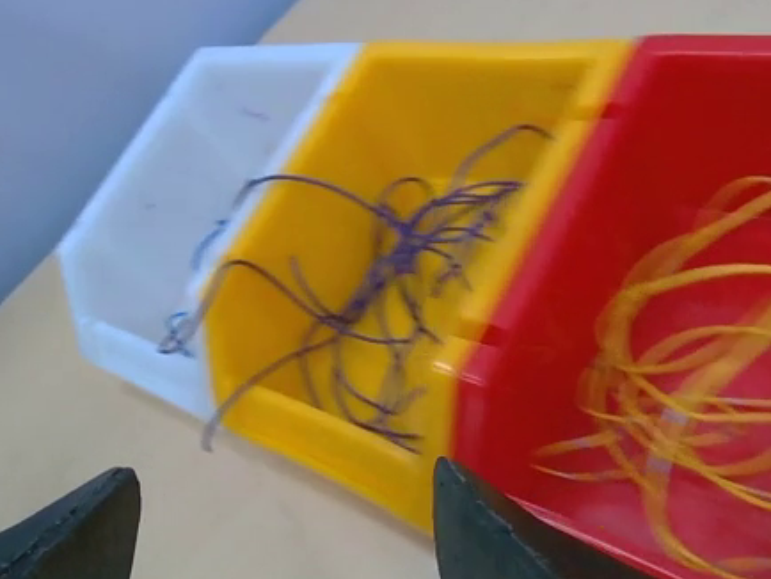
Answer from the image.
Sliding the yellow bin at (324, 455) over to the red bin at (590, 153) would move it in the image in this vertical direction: up.
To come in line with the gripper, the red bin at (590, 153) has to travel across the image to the left.
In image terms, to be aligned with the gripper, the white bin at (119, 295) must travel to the right.
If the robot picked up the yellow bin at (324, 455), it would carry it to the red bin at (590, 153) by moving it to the right in the frame.
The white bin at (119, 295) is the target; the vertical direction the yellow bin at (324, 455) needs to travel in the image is up.
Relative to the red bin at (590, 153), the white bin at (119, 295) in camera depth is farther.
